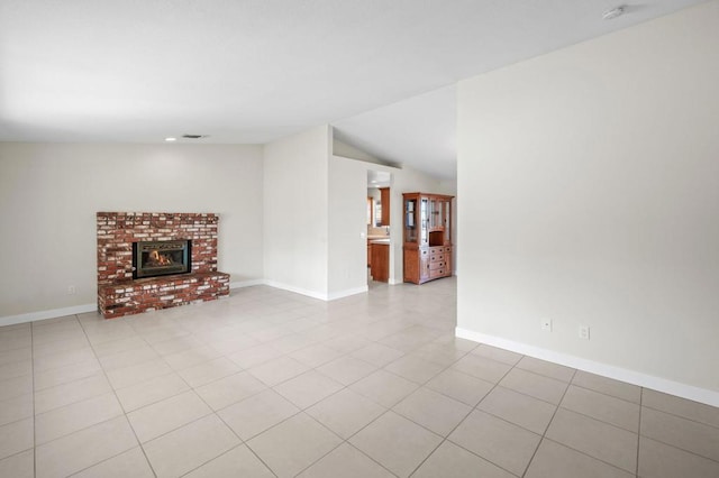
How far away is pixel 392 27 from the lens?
2422 mm

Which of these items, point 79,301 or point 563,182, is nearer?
point 563,182

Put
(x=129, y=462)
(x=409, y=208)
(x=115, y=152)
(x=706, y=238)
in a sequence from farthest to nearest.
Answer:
(x=409, y=208) > (x=115, y=152) > (x=706, y=238) > (x=129, y=462)

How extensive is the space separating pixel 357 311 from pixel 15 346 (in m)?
3.85

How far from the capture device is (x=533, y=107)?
10.3ft

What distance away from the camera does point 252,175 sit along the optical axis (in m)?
6.62

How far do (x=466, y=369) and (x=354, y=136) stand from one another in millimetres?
4244

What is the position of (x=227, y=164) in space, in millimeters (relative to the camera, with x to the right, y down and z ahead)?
(-2492, -1410, 6309)

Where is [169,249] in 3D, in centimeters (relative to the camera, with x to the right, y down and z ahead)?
(-318, 18, 558)

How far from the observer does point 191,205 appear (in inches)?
232

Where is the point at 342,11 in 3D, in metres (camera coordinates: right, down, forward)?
(-0.11, -1.47, 2.16)

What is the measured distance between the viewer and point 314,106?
4211mm

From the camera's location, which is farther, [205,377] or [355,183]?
[355,183]

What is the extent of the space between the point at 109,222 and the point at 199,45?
381cm

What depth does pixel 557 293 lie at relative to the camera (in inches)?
121

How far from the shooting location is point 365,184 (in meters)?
6.14

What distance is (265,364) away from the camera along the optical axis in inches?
122

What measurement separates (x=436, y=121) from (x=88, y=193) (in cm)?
516

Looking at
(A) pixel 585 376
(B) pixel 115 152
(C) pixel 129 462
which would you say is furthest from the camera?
(B) pixel 115 152

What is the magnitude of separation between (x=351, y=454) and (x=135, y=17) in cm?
284

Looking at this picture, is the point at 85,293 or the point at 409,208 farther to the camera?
the point at 409,208

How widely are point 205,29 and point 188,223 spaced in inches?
166

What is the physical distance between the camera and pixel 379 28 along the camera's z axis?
95.3 inches
